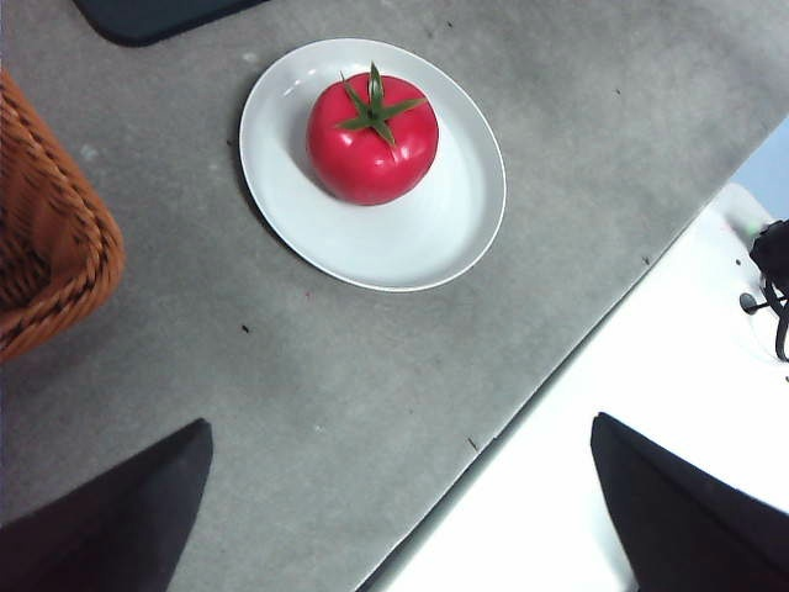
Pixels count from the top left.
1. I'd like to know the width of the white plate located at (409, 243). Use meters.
0.189 meters
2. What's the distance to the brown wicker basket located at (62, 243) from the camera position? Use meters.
0.272 meters
